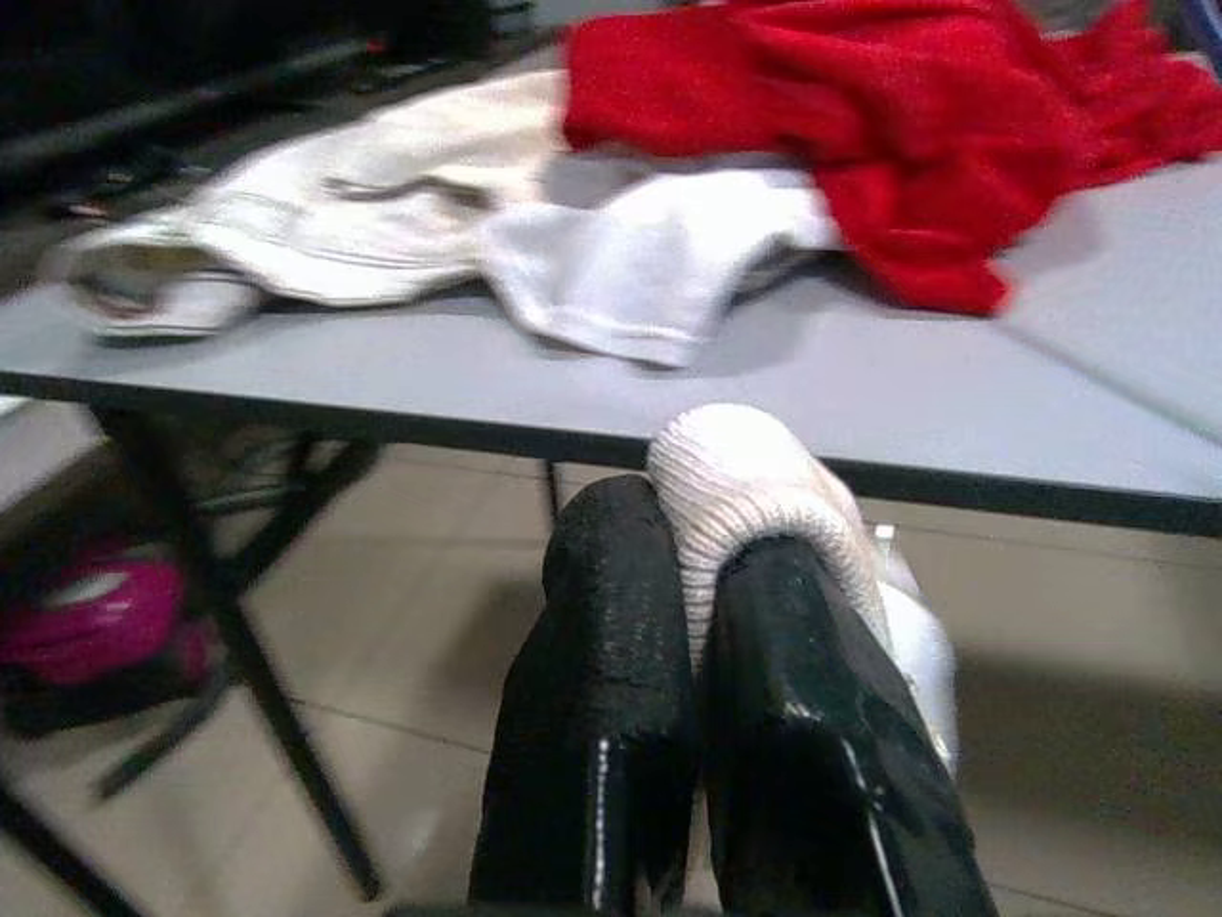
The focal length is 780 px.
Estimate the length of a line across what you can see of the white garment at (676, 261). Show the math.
Real size ≈ 14.5 cm
Edge pixels: (481, 255), (788, 266)
Size in pixels = √((788 - 481)² + (266 - 255)²) = 307 px
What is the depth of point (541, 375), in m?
0.323
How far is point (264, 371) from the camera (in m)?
0.352
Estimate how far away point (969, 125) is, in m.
0.344
